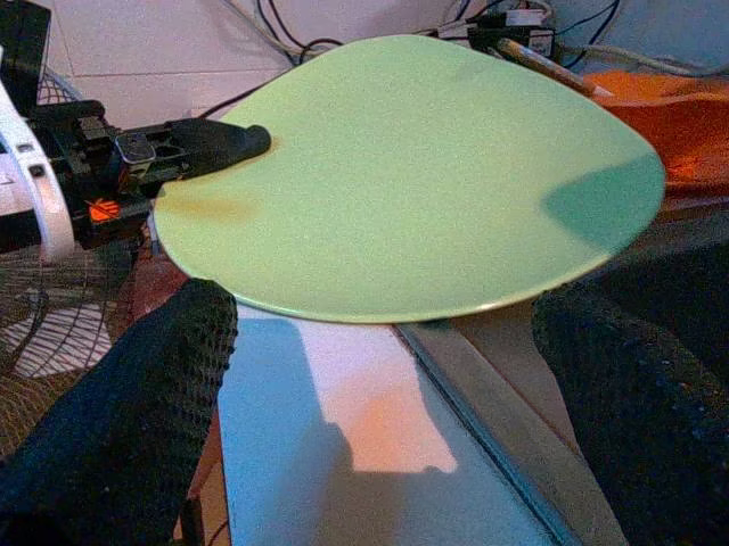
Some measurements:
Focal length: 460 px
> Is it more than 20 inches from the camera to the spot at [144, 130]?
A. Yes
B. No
B
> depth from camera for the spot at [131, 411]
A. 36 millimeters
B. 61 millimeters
B
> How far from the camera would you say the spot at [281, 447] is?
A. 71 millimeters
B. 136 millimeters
B
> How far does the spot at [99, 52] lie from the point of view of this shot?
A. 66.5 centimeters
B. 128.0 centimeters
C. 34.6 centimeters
A
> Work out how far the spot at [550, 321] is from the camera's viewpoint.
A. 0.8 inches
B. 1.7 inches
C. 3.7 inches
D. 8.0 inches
C
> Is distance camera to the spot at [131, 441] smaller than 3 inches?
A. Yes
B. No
A
